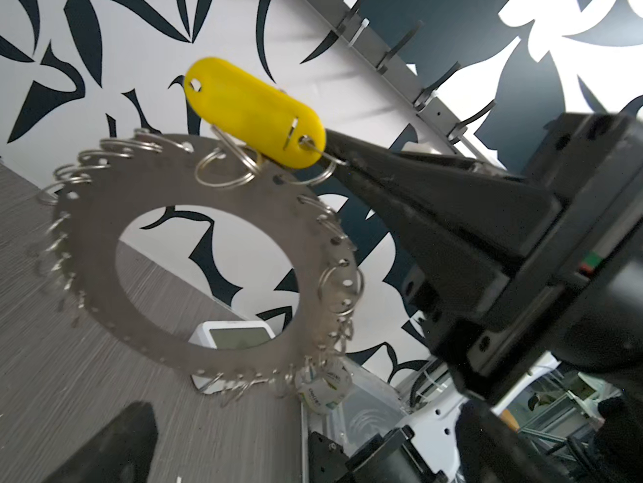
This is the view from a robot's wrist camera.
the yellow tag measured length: 4.7cm
